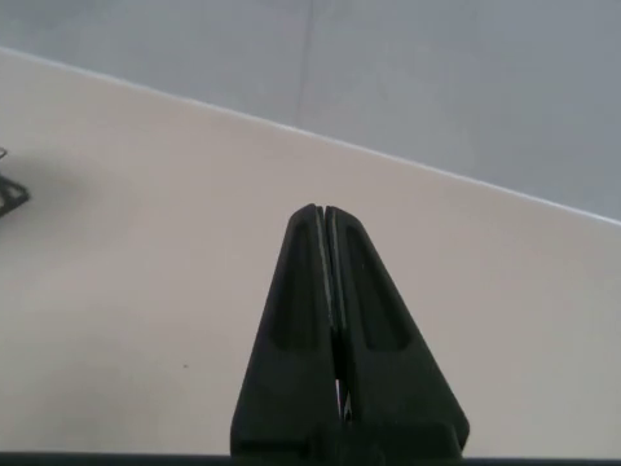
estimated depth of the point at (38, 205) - 512 mm.
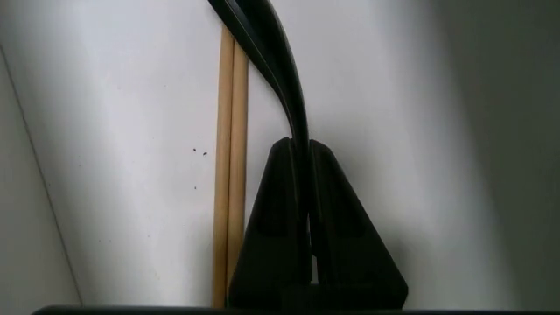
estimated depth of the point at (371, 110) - 129 mm.
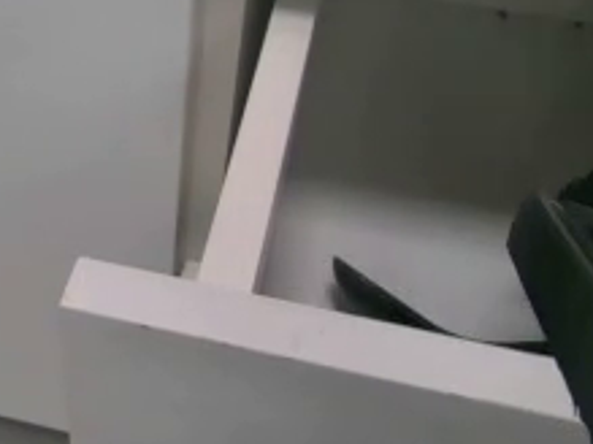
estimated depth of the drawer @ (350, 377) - 214 mm.
